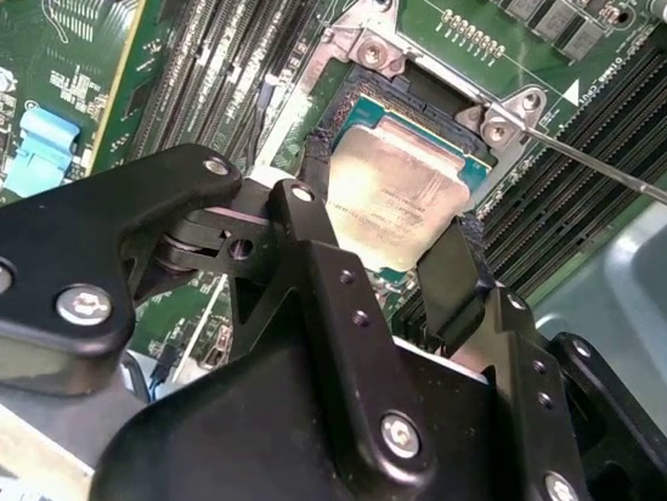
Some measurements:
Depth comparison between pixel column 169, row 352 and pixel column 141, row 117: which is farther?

pixel column 169, row 352

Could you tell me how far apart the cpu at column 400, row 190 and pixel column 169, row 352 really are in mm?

147 millimeters

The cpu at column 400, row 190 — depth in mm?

142 millimeters

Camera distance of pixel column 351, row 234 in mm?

153 millimeters

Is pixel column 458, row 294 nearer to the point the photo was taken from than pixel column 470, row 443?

no

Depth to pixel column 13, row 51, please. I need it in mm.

150 millimeters

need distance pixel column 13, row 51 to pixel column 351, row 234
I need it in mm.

120 millimeters

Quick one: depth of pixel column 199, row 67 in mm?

147 millimeters

